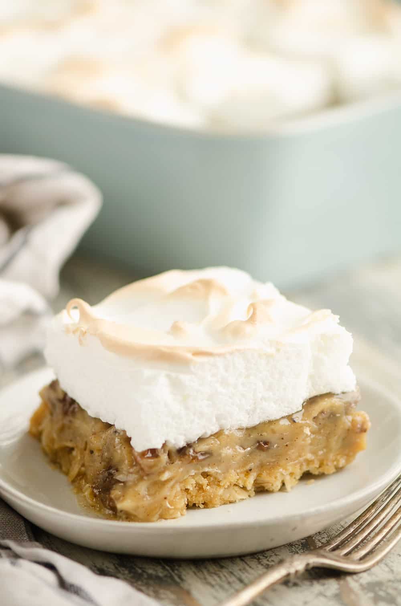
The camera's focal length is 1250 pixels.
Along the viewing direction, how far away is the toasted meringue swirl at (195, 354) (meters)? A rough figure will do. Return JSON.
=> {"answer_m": 0.35}
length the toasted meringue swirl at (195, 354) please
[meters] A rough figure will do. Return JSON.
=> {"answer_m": 0.09}
